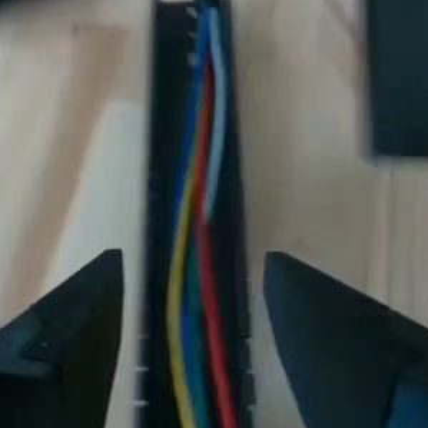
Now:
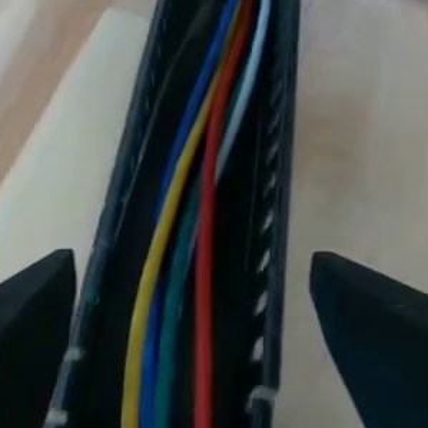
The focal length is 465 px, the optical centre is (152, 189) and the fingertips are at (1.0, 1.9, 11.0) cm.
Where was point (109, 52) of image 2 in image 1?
[117, 130]
